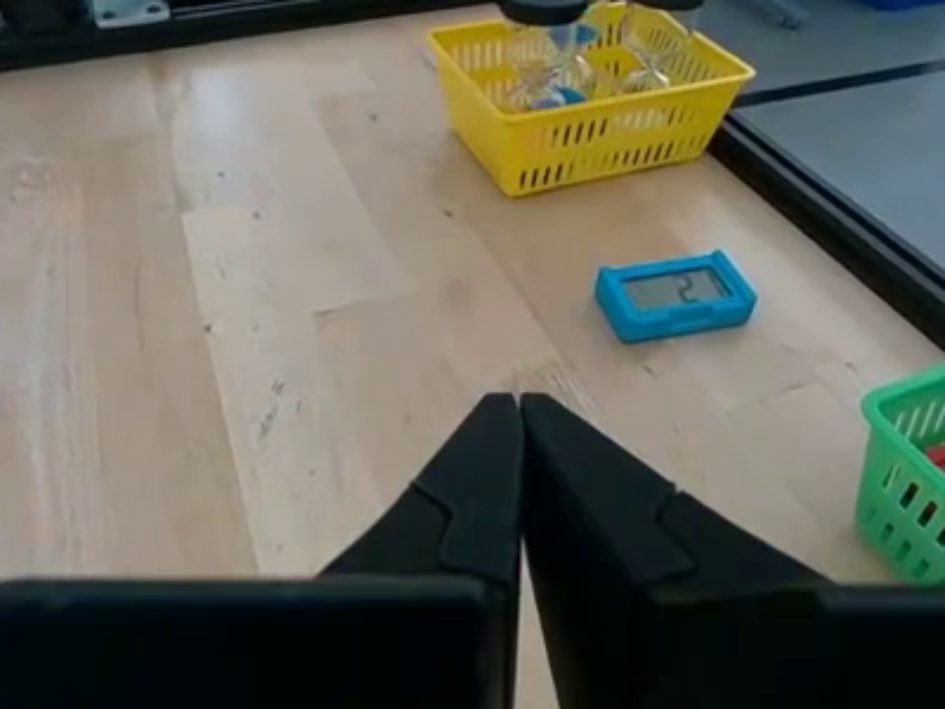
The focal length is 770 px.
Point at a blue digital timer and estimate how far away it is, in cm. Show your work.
Position in the image: (681, 296)
Endpoints: (600, 307), (749, 286)
Apparent size = sqrt((749 - 600)^2 + (307 - 286)^2) = 150 px
True size ≈ 6.7 cm
Distance from the camera = focal length * true size / apparent size = 770 * 6.7 / 150 = 34.4 cm
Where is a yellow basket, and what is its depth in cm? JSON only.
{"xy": [556, 147], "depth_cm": 40.3}
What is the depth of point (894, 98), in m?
2.245
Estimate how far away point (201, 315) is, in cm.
34.7
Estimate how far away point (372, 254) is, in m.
0.383
